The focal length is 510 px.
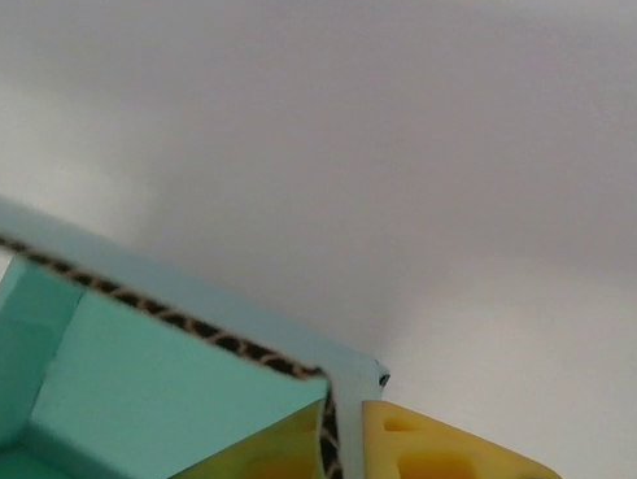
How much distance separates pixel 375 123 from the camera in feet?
0.86

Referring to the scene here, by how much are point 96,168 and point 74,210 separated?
0.99 inches

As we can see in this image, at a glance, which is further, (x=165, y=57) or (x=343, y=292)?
(x=165, y=57)

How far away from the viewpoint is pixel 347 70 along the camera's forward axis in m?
0.27

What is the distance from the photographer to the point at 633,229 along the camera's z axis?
0.764 ft

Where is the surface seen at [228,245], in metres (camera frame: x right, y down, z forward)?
(-0.044, 0.003, 0.256)

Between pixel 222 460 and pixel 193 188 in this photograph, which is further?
pixel 193 188

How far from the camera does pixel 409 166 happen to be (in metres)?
0.26

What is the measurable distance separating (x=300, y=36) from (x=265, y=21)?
23 millimetres

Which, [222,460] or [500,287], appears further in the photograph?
[500,287]

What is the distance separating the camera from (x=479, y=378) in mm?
226

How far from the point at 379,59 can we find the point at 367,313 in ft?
0.45

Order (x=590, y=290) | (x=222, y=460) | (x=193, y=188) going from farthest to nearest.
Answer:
(x=193, y=188) > (x=590, y=290) > (x=222, y=460)

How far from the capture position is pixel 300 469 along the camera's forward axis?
0.239 ft

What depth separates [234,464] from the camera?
0.07 meters

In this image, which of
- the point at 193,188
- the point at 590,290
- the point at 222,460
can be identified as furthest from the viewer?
the point at 193,188

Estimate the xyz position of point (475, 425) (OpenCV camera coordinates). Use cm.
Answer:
(7.0, 8.3, 22.2)

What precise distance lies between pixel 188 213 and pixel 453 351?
14.7 centimetres

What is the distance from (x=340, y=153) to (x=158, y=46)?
0.407ft

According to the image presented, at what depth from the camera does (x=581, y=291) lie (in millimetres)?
229

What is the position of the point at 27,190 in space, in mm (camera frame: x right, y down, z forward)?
(-154, -26, 278)

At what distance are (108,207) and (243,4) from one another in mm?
136

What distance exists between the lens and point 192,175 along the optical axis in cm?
26.8
